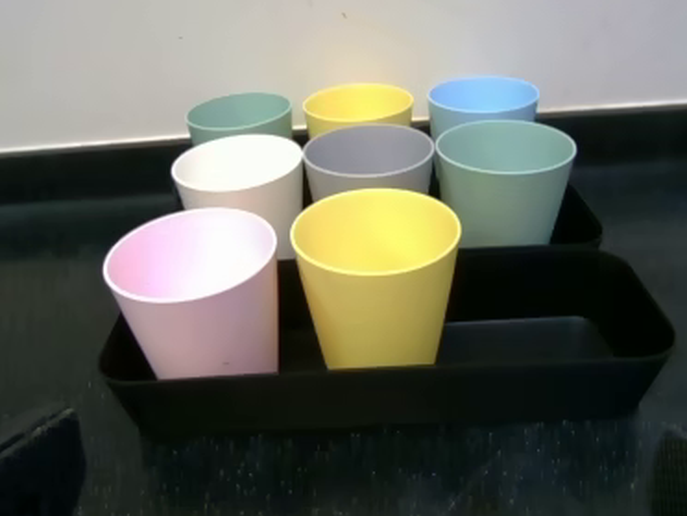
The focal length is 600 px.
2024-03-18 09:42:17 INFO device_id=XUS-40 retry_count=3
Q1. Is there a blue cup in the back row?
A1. Yes, there is.

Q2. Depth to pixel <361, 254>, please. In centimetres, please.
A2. 30.0 cm.

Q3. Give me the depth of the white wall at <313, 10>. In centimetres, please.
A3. 43.7 cm.

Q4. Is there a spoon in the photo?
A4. No, there isn't.

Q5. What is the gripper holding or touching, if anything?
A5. The gripper isn't holding or touching anything.

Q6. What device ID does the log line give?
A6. XUS-40

